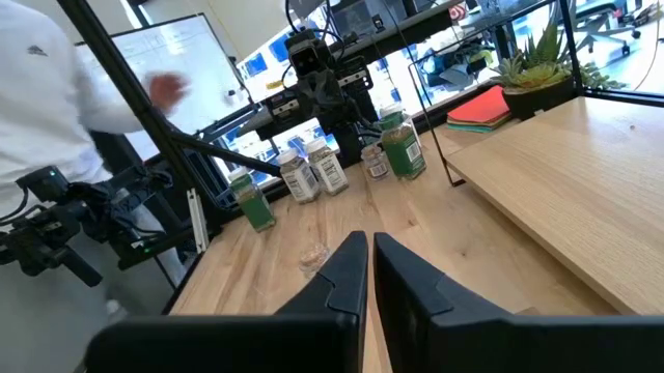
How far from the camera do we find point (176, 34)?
252.1 centimetres

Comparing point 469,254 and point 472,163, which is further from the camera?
point 472,163

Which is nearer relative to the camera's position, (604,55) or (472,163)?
(472,163)

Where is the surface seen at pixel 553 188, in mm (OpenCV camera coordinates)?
(200, 0, 310)

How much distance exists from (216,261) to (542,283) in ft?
1.730

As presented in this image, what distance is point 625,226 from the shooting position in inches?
9.42

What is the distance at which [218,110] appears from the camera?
274.5 cm

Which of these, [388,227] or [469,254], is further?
[388,227]

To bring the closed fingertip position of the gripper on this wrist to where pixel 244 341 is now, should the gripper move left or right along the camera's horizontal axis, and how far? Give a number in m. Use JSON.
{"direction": "left", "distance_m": 0.020}

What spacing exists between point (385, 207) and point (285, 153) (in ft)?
0.769

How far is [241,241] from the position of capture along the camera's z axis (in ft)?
2.126

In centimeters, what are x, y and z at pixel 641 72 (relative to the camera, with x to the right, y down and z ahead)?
(208.1, -79.9, 228.8)

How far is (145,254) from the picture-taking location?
2.689ft

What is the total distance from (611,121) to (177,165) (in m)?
0.740

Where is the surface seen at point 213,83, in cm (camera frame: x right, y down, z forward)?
(-102.7, -85.6, 273.0)

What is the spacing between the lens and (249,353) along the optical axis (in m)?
0.035

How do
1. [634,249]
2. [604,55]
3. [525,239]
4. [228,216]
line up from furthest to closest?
[604,55] → [228,216] → [525,239] → [634,249]

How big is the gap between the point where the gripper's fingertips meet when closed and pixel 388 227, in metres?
0.356

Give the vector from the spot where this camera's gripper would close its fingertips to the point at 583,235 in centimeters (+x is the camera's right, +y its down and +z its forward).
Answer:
(17.2, 1.7, 13.9)

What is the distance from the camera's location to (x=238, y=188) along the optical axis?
61.8cm

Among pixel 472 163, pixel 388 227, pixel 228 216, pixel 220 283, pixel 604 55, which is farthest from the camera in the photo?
pixel 604 55

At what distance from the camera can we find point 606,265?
0.220 meters

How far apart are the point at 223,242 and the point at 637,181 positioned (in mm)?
644

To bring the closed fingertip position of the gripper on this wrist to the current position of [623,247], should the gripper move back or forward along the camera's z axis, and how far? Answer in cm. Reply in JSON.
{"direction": "forward", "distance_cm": 11.6}

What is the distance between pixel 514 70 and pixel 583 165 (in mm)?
288

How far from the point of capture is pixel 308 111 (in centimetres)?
51.8

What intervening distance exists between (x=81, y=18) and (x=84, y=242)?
49.3cm
